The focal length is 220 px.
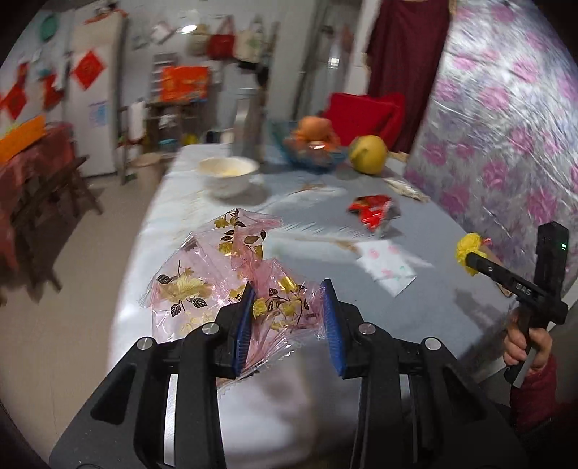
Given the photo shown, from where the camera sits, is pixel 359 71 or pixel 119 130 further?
pixel 119 130

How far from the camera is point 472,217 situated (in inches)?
22.91

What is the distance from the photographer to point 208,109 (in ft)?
6.75

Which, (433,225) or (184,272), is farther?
(433,225)

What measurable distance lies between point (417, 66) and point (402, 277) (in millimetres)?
986

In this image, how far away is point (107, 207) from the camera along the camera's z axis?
138.1 centimetres

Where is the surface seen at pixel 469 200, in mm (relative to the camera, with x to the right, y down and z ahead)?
(632, -109, 593)

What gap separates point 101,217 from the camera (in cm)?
127.5

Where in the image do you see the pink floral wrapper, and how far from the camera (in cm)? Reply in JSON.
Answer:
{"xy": [224, 284], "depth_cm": 14.2}

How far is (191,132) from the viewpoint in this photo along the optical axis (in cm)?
188.6

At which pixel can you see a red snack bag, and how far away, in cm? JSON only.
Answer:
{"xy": [374, 214], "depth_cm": 40.3}

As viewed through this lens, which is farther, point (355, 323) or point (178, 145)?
point (178, 145)

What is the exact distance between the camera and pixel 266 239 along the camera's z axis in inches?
13.42

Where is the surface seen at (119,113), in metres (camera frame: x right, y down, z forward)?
(-1.806, -1.246, 1.583)

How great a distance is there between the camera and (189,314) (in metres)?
0.13

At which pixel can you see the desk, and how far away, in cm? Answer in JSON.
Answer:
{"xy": [451, 299], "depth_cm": 29.6}

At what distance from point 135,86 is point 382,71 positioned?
2314 millimetres

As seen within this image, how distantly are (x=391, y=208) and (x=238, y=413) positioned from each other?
15.35 inches

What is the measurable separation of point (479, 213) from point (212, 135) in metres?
2.33

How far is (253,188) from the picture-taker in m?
0.47
